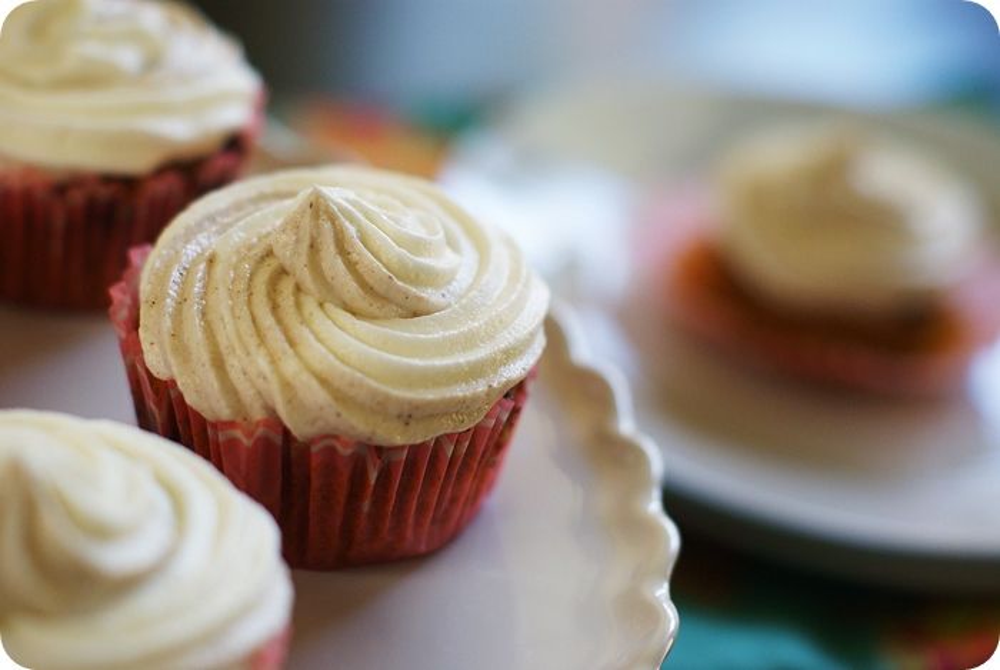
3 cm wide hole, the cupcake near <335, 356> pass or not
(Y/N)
N

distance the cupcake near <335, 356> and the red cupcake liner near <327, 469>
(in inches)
0.8 in

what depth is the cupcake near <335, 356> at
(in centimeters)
29.5 cm

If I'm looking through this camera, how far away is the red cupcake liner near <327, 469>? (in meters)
0.304 m

